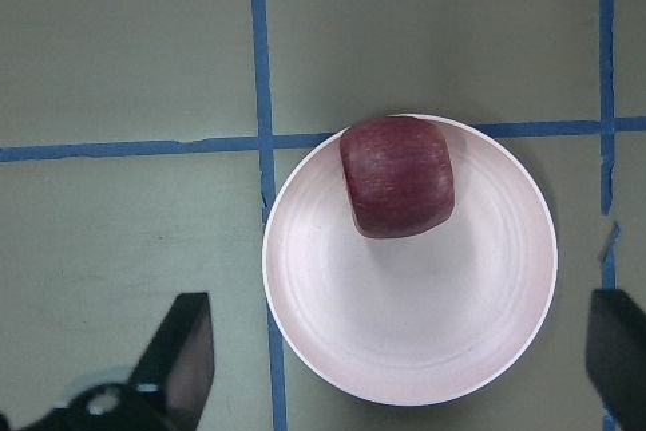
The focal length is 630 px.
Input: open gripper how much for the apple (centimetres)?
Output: Maybe 6.4 cm.
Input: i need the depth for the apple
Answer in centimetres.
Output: Estimated at 36.5 cm.
